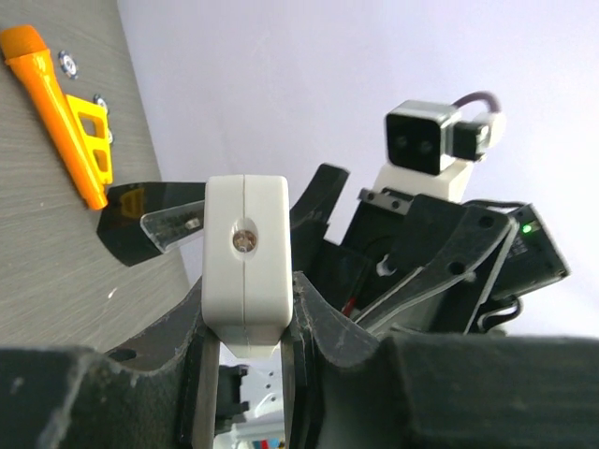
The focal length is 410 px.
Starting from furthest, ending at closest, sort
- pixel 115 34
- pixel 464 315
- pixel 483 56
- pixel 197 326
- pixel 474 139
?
pixel 483 56, pixel 115 34, pixel 474 139, pixel 464 315, pixel 197 326

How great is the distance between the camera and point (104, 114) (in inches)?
23.90

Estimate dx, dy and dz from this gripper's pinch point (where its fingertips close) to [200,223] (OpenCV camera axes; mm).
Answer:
(-130, -21, 439)

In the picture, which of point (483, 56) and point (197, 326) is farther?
point (483, 56)

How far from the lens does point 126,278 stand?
60.3 cm

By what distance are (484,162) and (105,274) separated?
0.717 m

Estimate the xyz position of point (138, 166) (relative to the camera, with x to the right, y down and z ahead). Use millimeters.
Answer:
(-298, -106, 721)

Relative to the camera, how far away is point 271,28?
0.809m

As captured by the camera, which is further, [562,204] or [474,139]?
[562,204]

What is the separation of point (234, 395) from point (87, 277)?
25.8cm

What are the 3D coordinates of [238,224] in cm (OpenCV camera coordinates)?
(-1.4, 0.0, 9.4)

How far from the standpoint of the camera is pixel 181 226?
1.915ft

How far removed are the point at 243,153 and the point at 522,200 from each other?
56.1 cm

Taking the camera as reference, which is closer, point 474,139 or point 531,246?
point 474,139

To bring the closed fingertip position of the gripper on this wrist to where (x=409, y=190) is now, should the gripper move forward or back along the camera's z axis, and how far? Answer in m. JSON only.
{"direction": "forward", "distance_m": 0.137}

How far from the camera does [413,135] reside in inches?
10.61

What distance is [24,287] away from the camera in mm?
401

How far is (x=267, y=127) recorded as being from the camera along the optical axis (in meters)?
0.833

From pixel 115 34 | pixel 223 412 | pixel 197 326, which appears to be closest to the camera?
pixel 197 326

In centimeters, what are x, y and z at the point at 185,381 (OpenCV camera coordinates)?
(-1.9, 2.6, 6.6)

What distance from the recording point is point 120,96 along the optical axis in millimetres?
712

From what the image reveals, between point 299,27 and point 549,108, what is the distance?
50.3 cm

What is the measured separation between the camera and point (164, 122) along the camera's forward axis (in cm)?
83.8

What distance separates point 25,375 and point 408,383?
31 millimetres

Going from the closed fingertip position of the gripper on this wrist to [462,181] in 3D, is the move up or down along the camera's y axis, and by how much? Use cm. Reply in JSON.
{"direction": "up", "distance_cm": 4.8}

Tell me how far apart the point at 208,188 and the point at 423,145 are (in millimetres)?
205

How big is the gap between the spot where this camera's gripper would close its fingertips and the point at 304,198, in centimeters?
14.1
